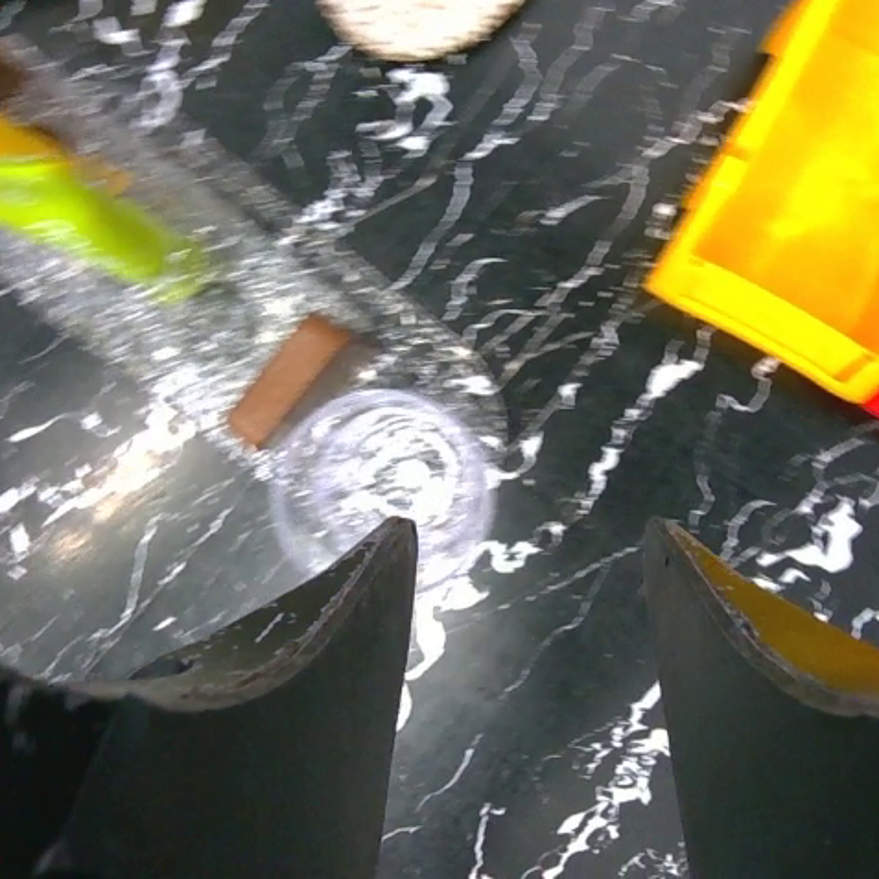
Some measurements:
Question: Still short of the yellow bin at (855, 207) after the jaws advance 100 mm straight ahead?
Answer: yep

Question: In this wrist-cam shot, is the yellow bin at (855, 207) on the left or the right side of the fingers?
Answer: right

